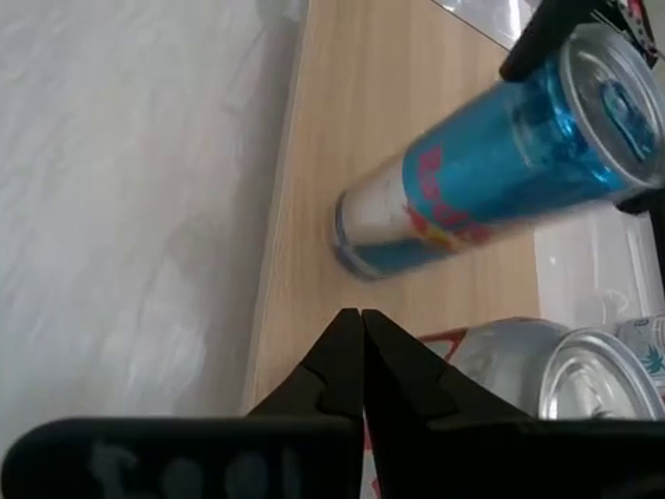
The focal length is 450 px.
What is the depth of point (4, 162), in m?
0.208
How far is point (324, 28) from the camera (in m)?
0.285
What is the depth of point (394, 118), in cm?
29.4
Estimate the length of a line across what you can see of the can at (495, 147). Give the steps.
Real size ≈ 14.3 cm
Edges: (338, 199), (660, 93)
Size in the image = √((660 − 338)² + (199 − 93)²) = 339 px
